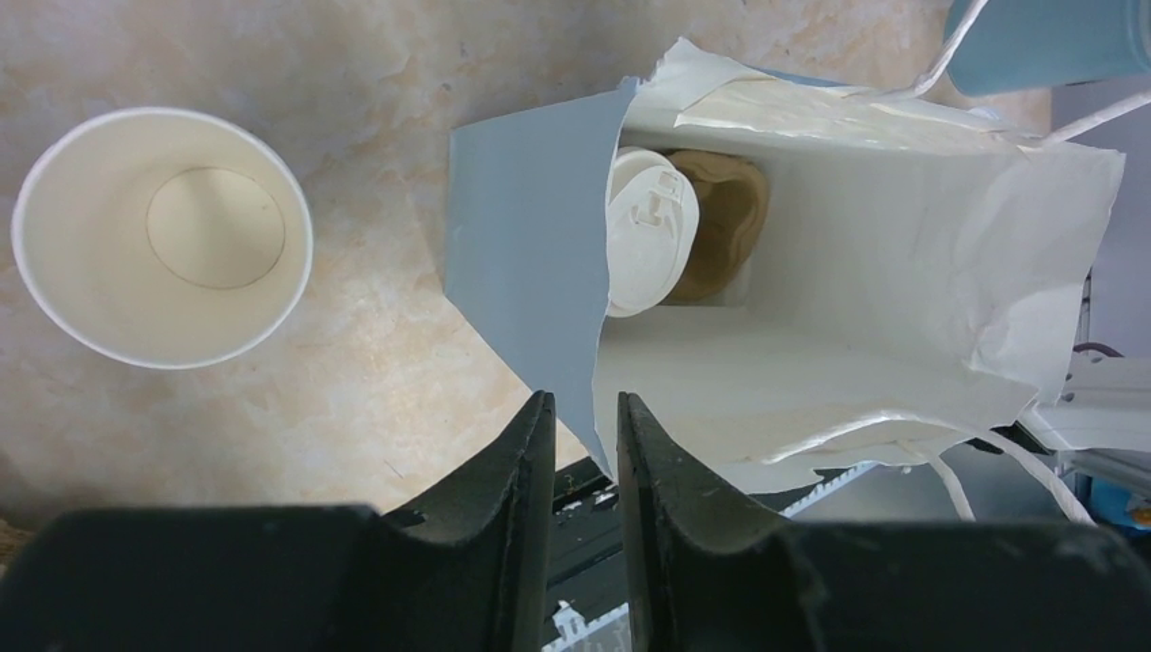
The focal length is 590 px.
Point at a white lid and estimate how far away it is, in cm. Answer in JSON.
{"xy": [653, 207], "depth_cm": 31.3}
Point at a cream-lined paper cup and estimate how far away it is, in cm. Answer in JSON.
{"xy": [162, 223], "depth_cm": 28.6}
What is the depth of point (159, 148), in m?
0.233
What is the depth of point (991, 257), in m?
0.261
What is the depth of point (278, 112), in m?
0.340
